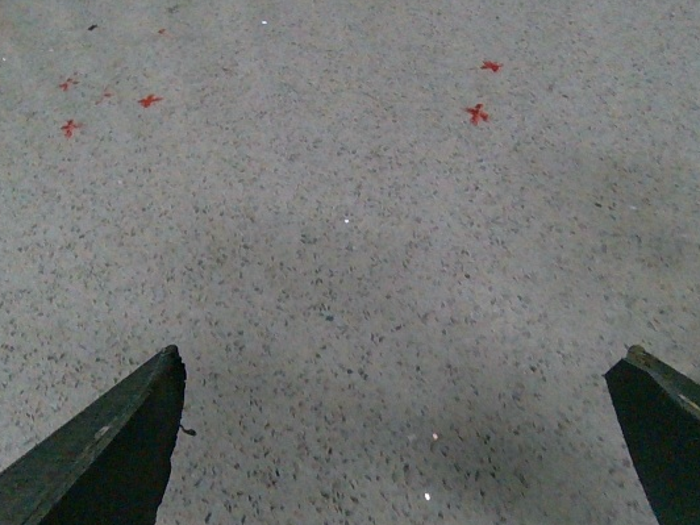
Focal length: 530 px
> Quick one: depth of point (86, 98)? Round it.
Point (86, 98) sits 36 centimeters from the camera.
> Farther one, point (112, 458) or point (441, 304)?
Between point (112, 458) and point (441, 304), the one lying at greater depth is point (441, 304).
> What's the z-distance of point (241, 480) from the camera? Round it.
Looking through the camera, point (241, 480) is about 19 centimeters away.
